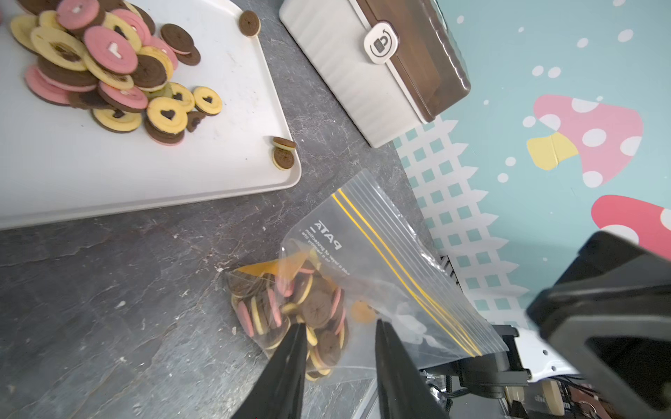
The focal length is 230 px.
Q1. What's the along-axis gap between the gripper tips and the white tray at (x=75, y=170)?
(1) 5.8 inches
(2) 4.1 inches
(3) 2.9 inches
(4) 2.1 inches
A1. 2

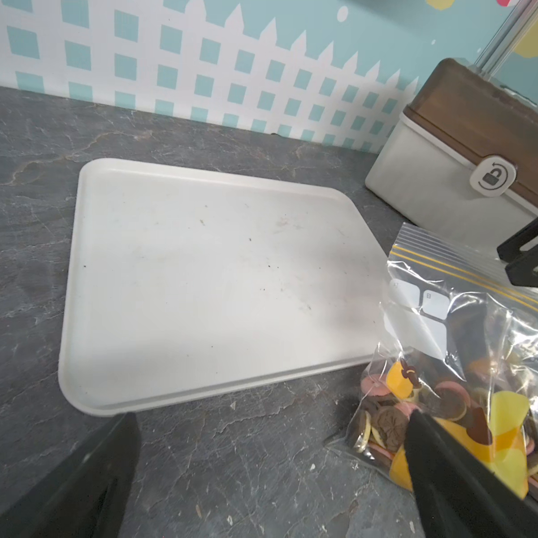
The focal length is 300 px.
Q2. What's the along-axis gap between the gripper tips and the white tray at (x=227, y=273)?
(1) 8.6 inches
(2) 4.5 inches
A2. 1

